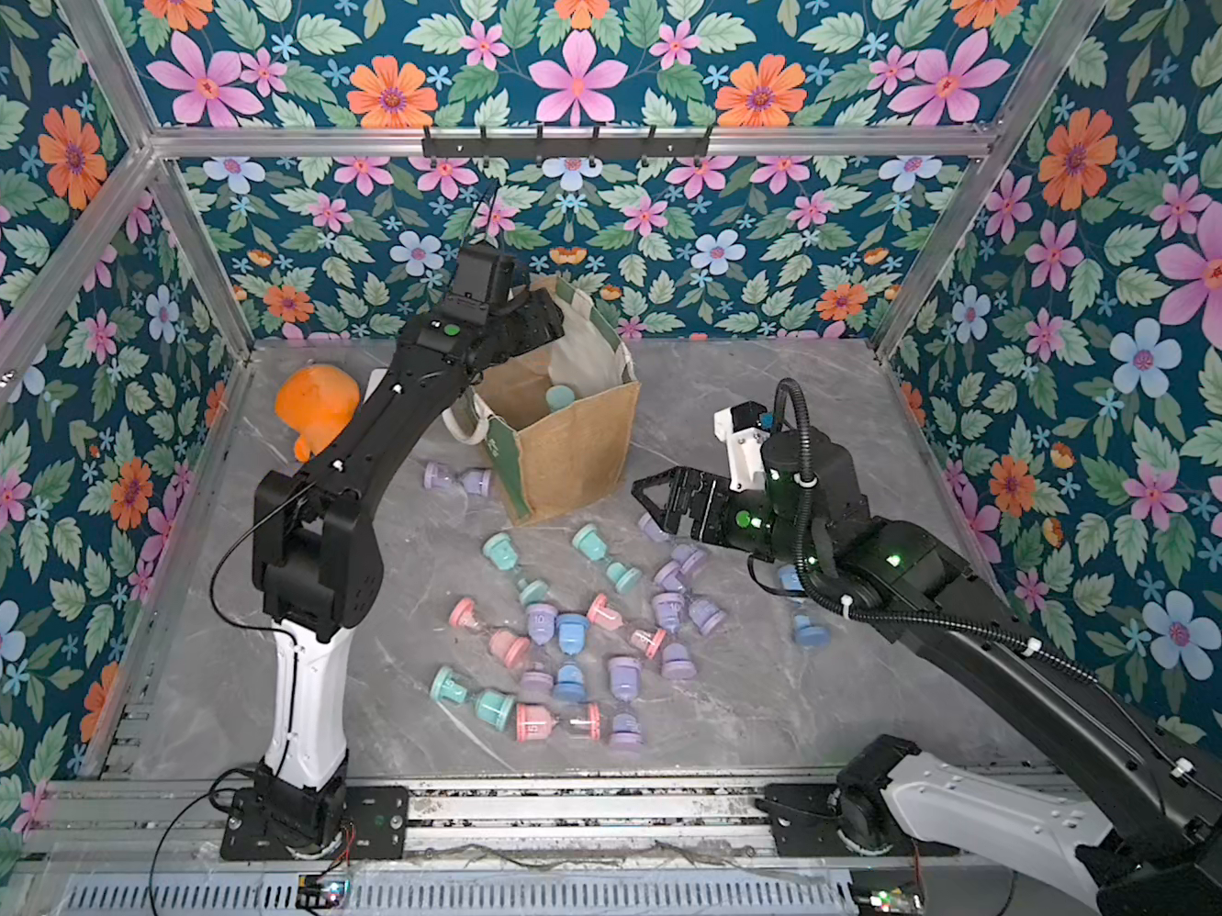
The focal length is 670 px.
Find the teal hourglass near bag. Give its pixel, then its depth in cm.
(532, 592), 89.1 cm
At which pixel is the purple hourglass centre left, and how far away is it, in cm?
(540, 618), 87.0 cm
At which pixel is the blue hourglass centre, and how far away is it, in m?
(571, 628), 0.877 m
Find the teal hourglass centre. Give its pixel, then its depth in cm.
(587, 538), 95.2 cm
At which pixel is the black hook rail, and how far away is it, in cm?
(597, 148), 93.4 cm
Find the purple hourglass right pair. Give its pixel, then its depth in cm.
(708, 618), 87.2 cm
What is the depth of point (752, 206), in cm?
105.7
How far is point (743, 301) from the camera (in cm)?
120.1
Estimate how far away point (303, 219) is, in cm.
106.7
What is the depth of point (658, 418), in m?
1.122
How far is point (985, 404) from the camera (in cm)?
101.7
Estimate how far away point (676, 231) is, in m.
1.094
